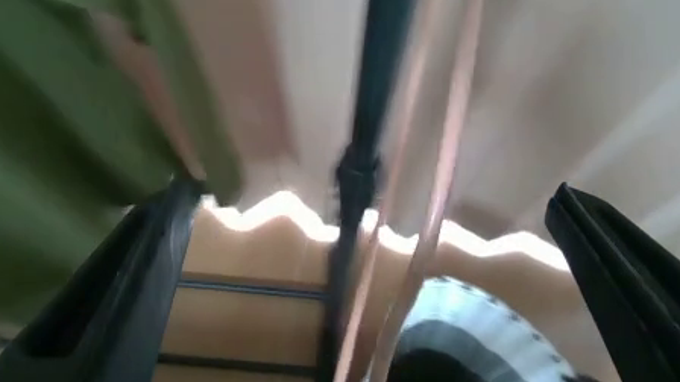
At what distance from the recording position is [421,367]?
2.877 ft

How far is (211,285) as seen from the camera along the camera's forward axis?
3.313 feet

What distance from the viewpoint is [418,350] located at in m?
0.88

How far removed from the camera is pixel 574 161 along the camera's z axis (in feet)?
2.60

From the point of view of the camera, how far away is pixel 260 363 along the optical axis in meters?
0.97

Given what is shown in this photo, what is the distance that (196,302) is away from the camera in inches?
39.33

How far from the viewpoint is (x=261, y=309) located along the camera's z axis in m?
1.00

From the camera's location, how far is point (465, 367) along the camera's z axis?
863 mm
